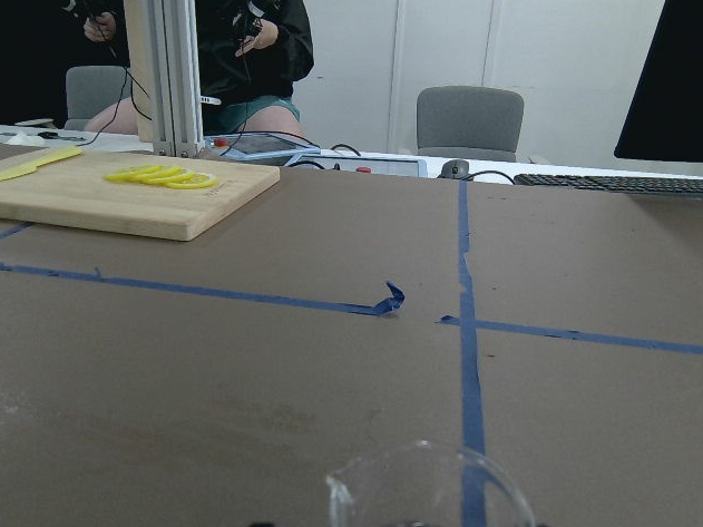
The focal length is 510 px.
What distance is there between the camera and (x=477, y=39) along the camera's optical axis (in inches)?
92.88

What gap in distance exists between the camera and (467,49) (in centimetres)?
238.1

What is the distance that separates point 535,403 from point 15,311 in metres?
0.320

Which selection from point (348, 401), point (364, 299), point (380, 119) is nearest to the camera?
point (348, 401)

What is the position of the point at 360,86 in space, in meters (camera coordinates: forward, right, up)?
(2.514, 0.043, 0.866)

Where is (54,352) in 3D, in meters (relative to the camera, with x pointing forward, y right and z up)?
(0.290, -0.167, -0.050)

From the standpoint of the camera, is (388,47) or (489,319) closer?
(489,319)

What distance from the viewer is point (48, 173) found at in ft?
1.898

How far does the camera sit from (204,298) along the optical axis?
1.178 feet

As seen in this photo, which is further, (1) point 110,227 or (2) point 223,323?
(1) point 110,227

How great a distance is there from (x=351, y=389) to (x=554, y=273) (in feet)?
0.766

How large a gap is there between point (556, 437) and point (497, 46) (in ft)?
8.018

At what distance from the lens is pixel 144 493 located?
0.669 feet

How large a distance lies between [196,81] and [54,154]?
0.663 ft

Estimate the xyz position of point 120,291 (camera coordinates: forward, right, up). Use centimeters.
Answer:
(36.3, -16.2, -2.0)

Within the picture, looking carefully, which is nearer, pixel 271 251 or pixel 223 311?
pixel 223 311

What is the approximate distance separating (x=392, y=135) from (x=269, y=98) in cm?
103.5

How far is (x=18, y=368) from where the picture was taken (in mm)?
275

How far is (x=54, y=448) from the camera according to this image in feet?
0.734

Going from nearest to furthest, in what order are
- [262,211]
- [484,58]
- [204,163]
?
[262,211], [204,163], [484,58]

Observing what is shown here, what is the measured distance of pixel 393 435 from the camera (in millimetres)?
240

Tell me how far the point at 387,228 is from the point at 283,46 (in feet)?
4.422

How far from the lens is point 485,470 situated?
0.223 m
